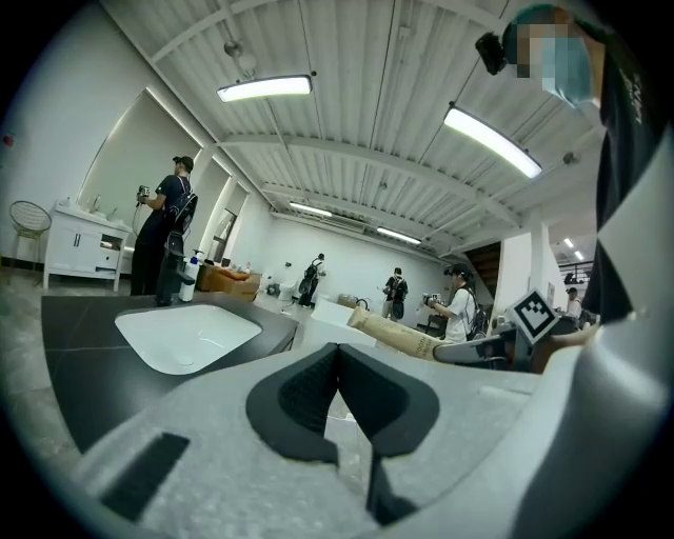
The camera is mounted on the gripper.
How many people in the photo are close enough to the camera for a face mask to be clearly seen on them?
One
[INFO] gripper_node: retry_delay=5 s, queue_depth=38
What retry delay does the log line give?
5 s
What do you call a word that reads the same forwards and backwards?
A word that reads the same both ways is called a palindrome.
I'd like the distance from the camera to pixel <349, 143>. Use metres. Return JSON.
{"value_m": 2.0}
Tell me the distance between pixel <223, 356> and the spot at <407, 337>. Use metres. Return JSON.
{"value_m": 0.4}
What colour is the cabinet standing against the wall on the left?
The cabinet is white.
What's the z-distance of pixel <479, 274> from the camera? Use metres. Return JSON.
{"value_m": 3.9}
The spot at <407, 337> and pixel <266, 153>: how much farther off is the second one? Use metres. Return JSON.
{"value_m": 2.4}
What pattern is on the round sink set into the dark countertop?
None; it's plain, and not round.
